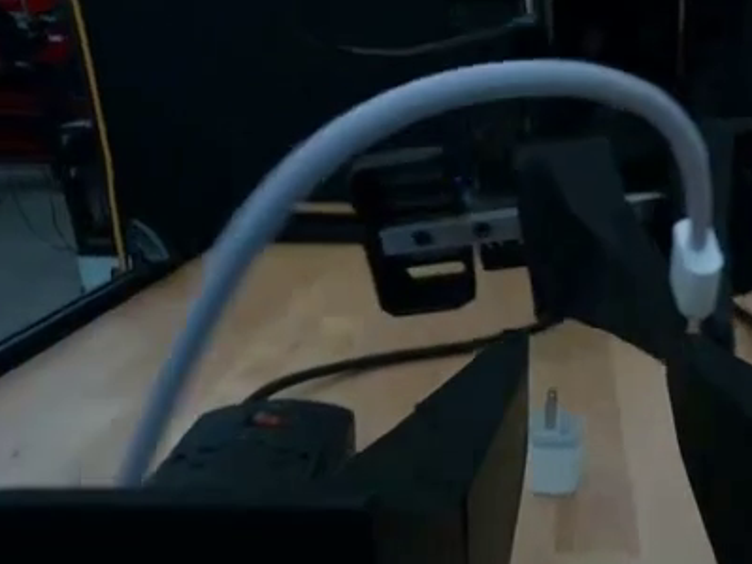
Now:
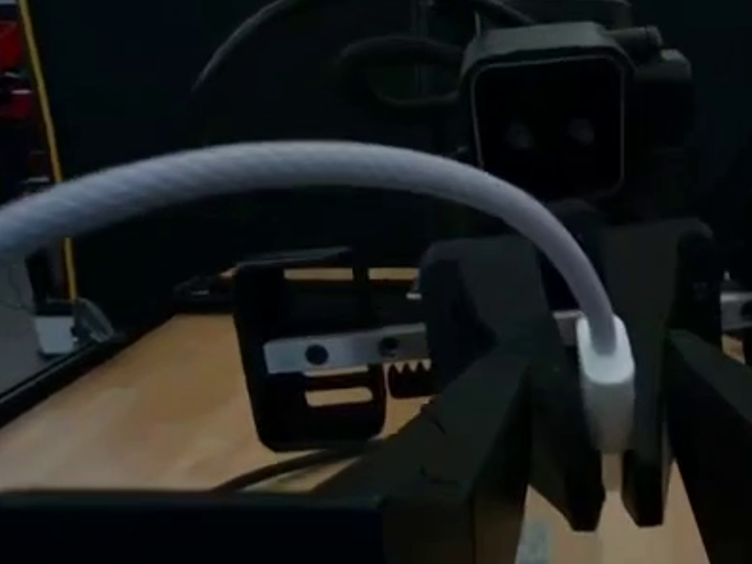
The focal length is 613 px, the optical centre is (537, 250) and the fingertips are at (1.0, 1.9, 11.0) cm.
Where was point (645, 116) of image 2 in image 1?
[701, 16]
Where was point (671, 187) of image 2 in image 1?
[713, 80]
